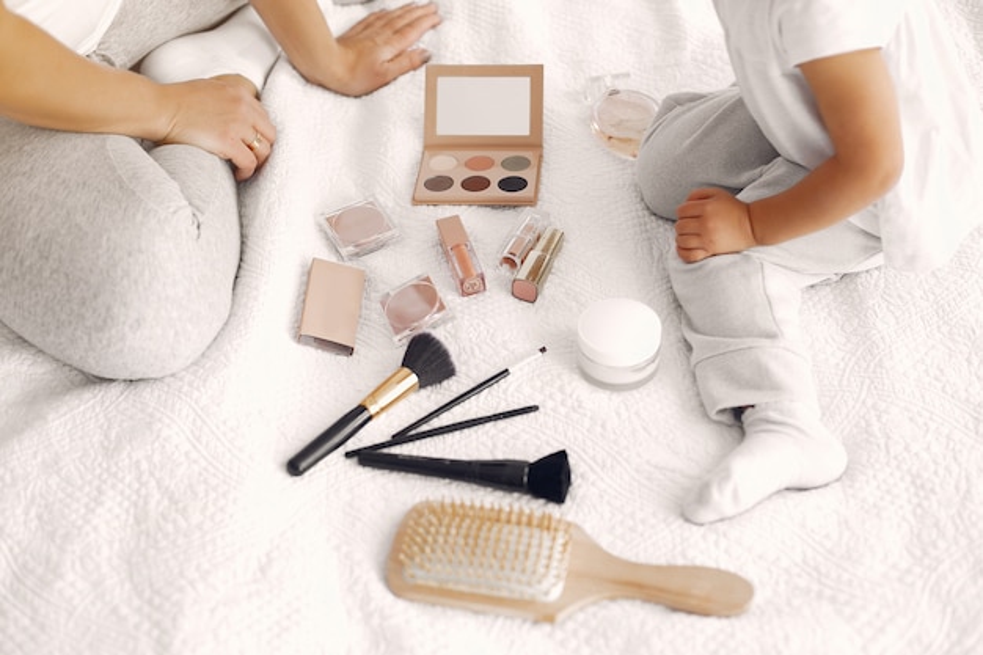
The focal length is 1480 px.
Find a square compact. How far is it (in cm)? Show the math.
Position in the image: (481, 135)
Edges: (464, 203), (500, 66)
Apparent size = √((500 - 464)² + (203 - 66)²) = 142 px
Actual size ≈ 12.0 cm
Distance = focal length · actual size / apparent size = 1480 · 12.0 / 142 = 125.1 cm
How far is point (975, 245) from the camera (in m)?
1.18
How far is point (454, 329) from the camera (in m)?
1.16
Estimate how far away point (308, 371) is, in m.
1.13
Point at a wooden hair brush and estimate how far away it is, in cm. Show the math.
Position in the image: (537, 567)
Edges: (393, 545), (751, 596)
Apparent size = √((751 - 393)² + (596 - 545)²) = 362 px
Actual size ≈ 23.9 cm
Distance = focal length · actual size / apparent size = 1480 · 23.9 / 362 = 97.7 cm
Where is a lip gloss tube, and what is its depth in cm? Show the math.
Position in the image: (460, 256)
Edges: (446, 217), (475, 292)
Apparent size = √((475 - 446)² + (292 - 217)²) = 80 px
Actual size ≈ 6.4 cm
Distance = focal length · actual size / apparent size = 1480 · 6.4 / 80 = 118.4 cm
